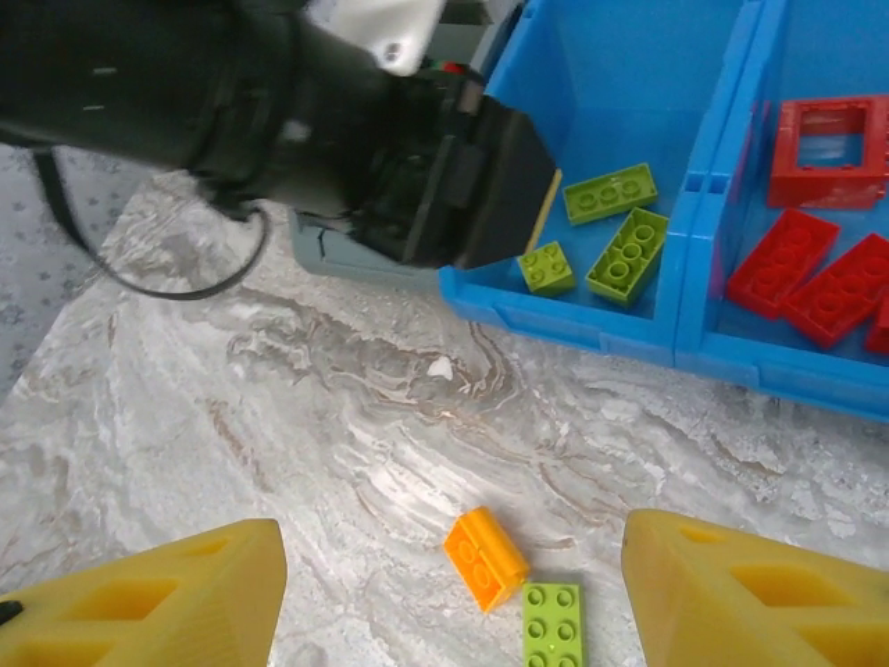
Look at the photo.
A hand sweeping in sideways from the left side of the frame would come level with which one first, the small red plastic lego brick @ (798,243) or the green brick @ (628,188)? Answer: the green brick
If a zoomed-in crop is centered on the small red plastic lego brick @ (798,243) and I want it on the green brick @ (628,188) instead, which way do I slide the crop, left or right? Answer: left
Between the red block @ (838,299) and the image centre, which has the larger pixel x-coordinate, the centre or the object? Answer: the object
